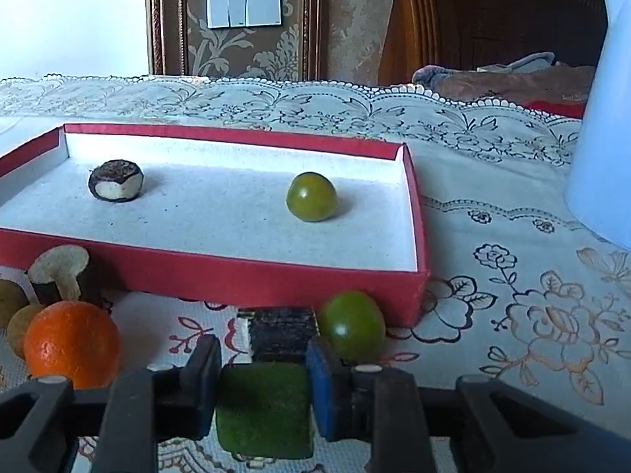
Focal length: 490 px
Question: Tell me whether the green tomato located at <312, 196> needs to go down or up in the image to reach the wooden bed headboard located at <470, 6>.
Answer: up

Question: Seen from the wrist camera, is moving the wooden bed headboard located at <470, 6> toward the green tomato located at <312, 196> a move to the right or to the left?
Answer: left

Question: Going by the picture alone, is the green tomato located at <312, 196> up or down from the green chunk? One word.
Answer: up

Question: From the viewpoint of the camera, is the wooden bed headboard located at <470, 6> to the right or left of the green chunk?
Answer: right

Question: Is the 2 cm opening of the gripper too small for the green tomato located at <312, 196>? Return a boolean.
Answer: true

